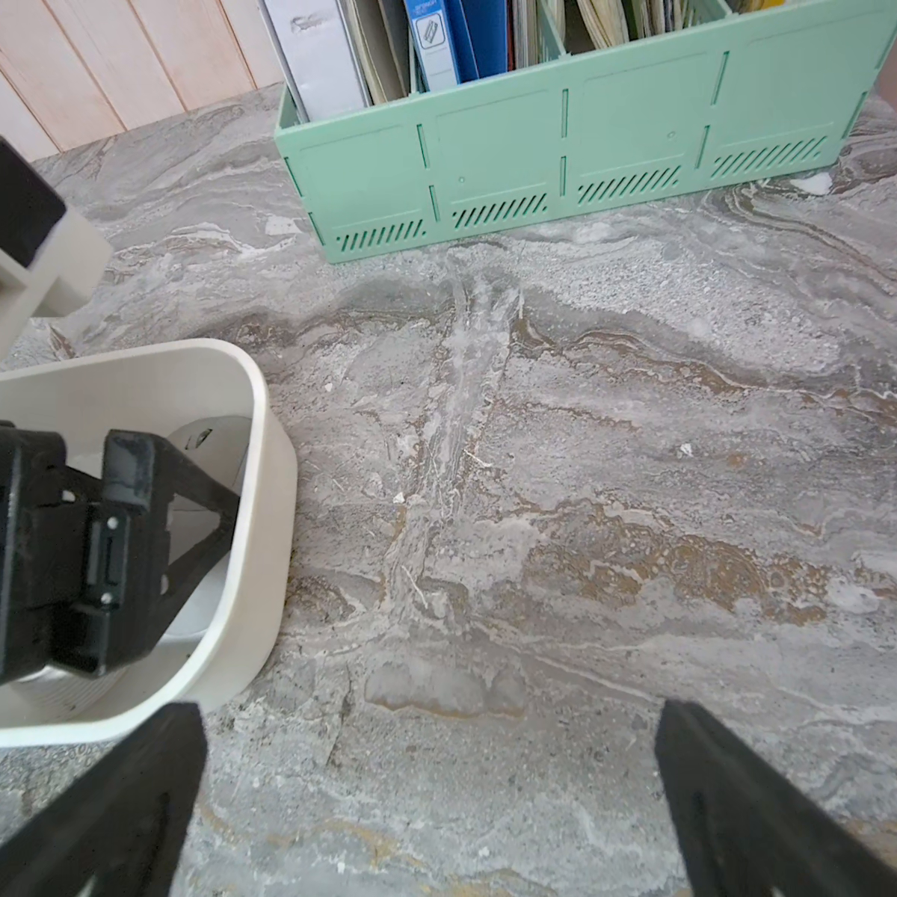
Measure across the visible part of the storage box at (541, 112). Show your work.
True span ≈ 32.7 cm
Endpoints: (286, 163), (891, 44)
Span in pixels = √((891 - 286)² + (163 - 44)²) = 617 px
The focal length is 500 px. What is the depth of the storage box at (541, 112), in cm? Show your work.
Depth = focal length × true span / span in pixels = 500 × 32.7 / 617 = 26.5 cm
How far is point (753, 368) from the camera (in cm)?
25.8
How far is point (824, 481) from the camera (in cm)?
22.6
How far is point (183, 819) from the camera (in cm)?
8.8
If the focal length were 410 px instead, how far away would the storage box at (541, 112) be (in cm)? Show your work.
Depth = focal length × true span / span in pixels = 410 × 32.7 / 617 = 21.7 cm
